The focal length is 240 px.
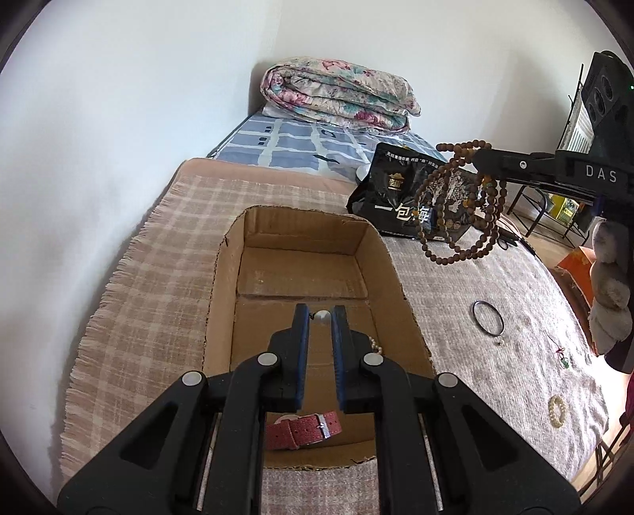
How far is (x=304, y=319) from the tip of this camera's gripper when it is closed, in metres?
0.026

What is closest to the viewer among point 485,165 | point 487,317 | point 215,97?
point 485,165

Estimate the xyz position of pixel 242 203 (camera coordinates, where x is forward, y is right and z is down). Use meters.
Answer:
(0.393, -0.127, -0.079)

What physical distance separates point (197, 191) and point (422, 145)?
1241 mm

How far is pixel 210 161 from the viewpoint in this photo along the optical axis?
45.5cm

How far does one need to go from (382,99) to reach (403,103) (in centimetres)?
9.9

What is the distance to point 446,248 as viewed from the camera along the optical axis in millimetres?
420

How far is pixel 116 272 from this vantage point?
226 mm

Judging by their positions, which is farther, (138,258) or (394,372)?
(138,258)

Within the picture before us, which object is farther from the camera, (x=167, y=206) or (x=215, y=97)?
(x=215, y=97)

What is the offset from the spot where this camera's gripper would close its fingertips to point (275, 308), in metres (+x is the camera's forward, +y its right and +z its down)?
(0.123, -0.045, 0.027)

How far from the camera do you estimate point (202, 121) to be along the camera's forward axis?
483 mm

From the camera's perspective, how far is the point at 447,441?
0.146 ft

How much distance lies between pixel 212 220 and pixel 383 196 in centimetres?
26.3

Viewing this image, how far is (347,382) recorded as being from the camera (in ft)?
0.238

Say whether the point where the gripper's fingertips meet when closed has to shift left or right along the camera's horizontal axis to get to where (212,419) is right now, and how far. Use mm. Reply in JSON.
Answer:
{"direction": "left", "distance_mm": 34}

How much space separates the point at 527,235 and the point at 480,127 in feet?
3.064

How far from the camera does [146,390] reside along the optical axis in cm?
15.3

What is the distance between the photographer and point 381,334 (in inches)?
9.63

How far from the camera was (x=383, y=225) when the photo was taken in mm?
387

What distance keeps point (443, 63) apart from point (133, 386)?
1.945 metres

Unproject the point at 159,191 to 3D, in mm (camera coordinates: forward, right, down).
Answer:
(360, -282, -103)

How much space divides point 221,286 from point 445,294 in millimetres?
303

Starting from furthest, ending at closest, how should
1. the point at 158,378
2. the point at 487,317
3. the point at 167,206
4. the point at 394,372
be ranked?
the point at 167,206 > the point at 487,317 > the point at 158,378 > the point at 394,372

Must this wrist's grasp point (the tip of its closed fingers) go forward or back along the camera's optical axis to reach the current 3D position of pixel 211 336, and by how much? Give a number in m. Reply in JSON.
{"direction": "forward", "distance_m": 0.031}

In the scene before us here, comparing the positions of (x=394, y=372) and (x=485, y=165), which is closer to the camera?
(x=394, y=372)

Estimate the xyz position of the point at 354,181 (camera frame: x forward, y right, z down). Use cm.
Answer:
(56.4, 8.5, -16.3)
